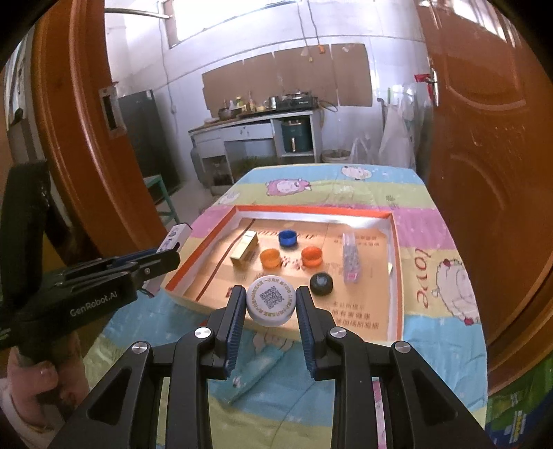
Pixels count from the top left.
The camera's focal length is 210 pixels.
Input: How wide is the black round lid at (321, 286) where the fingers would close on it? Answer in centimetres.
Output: About 3 cm across.
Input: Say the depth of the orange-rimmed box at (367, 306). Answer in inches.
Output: That's 9 in.
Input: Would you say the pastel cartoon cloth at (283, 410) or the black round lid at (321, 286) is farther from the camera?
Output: The black round lid, I'd say.
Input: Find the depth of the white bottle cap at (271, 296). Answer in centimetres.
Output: Roughly 12 cm from the viewpoint.
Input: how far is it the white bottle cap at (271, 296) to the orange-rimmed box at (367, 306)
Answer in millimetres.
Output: roughly 165 mm
